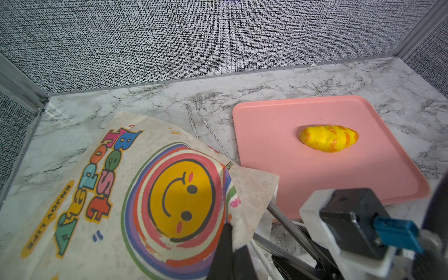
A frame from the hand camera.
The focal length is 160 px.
[request] What depth does the camera see the pink tray located at x=374, y=164 at? (in mm) Leave out the unit.
[reply] 353
[request] Using depth, how far is the pink tray located at x=374, y=164 from the small yellow loaf located at x=329, y=138? (in mm) Leave out the unit.
[reply] 132
[request] I'm curious how wide the small yellow loaf located at x=329, y=138 is. (in mm) Leave out the unit.
[reply] 55
